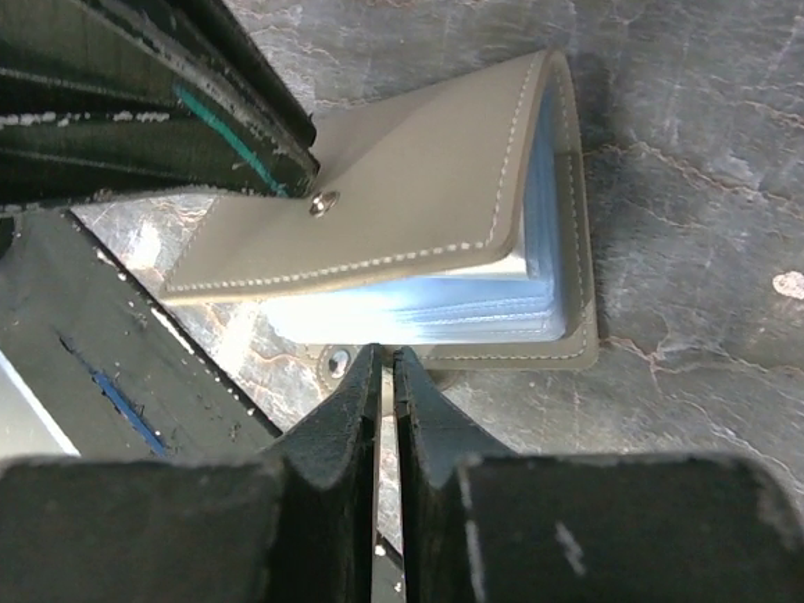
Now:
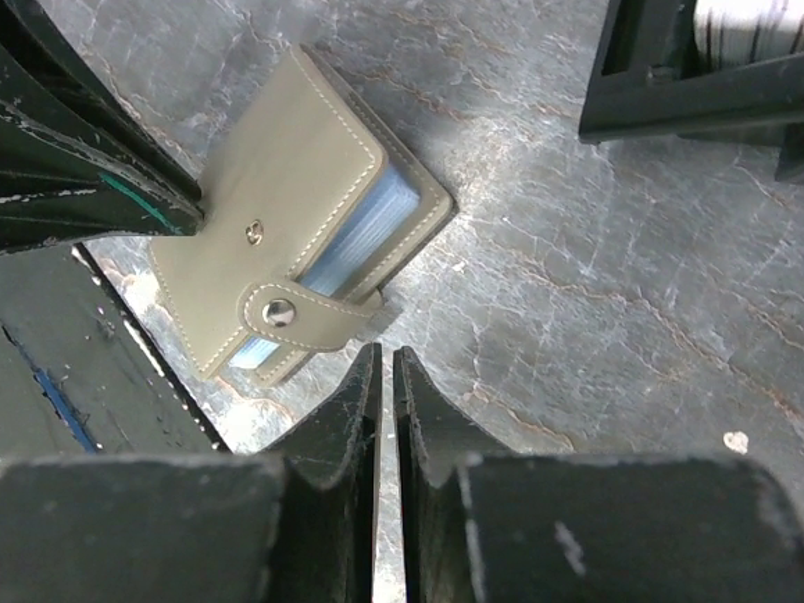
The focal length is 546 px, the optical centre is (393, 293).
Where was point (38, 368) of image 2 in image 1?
[95, 371]
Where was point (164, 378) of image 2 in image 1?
[195, 356]
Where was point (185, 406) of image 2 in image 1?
[218, 379]
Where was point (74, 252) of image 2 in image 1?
[99, 254]
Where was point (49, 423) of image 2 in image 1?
[111, 418]
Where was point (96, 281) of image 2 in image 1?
[121, 277]
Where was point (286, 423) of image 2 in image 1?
[308, 375]
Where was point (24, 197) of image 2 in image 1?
moved
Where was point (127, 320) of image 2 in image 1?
[154, 307]
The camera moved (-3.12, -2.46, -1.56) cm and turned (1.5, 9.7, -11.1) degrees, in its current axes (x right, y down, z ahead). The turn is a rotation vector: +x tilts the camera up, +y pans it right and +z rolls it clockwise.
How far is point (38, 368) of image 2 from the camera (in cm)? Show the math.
Same point in image 1: (95, 371)
Lens distortion: small
Corrected for the turn = (95, 371) rotated by (-1.5, -9.7, 11.1) degrees = (-52, 320)
Parallax in x = -52 - 38 = -90 px
Pixels from centre = -52 - 393 = -445 px
Depth = (focal length * move right - pixels from centre * move ahead) / parallax = (546 * (-3.12) - (-445) * (-1.56)) / (-90) = (-1703.52 - 694.2) / (-90) = -2397.72 / (-90) = 26.6 cm
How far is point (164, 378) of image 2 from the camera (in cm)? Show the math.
Same point in image 1: (195, 356)
Lens distortion: small
Corrected for the turn = (195, 356) rotated by (-1.5, -9.7, 11.1) degrees = (71, 324)
Parallax in x = 71 - 164 = -93 px
Pixels from centre = 71 - 393 = -322 px
Depth = (focal length * move right - pixels from centre * move ahead) / parallax = (546 * (-3.12) - (-322) * (-1.56)) / (-93) = (-1703.52 - 502.32) / (-93) = -2205.84 / (-93) = 23.7 cm
